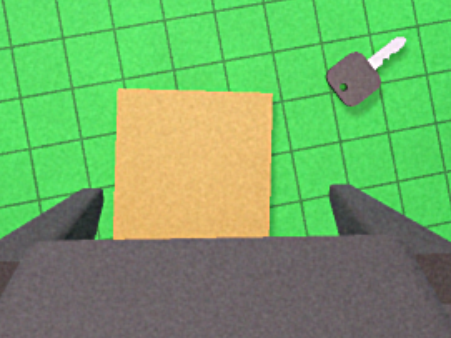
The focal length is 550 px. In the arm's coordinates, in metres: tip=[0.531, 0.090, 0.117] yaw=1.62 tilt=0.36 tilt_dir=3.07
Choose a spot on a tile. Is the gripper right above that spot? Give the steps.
Tile: pixel (192, 164)
Spot straight below the gripper: (204, 157)
Error right in the image: about -0.006 m
Error up in the image: about -0.003 m
Image right, in the arm's axes = (cos(yaw), sin(yaw)) = (cos(1.62), sin(1.62)) = (-0.049, 0.999)
Image up, in the arm's axes = (-sin(yaw), cos(yaw)) = (-0.999, -0.049)
Move = error right * image right + error up * image up = -0.006 * (-0.049, 0.999) + (-0.003) * (-0.999, -0.049) = (0.003, -0.006) m
Target = tip + move = (0.531, 0.090) + (0.003, -0.006) = (0.534, 0.084) m
Length of the move = sqrt(0.003^2 + (-0.006)^2) = 0.007 m
Lined up (within 0.02 m)? 0.007 < 0.02, so yes
